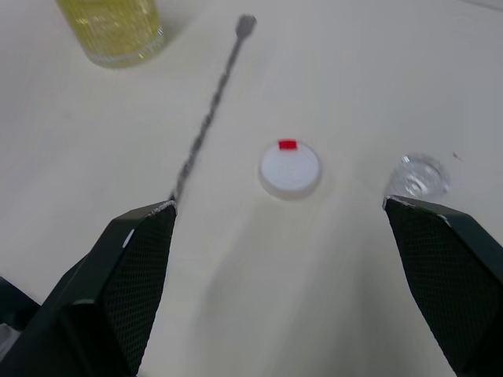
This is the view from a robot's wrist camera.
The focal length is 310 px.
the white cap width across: 4.0 cm
